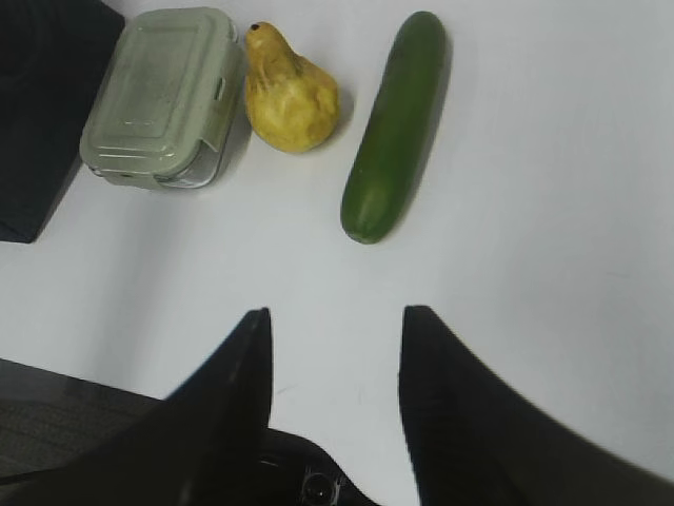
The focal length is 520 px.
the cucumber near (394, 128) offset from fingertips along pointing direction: 23.6 centimetres
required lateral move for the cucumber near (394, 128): Right
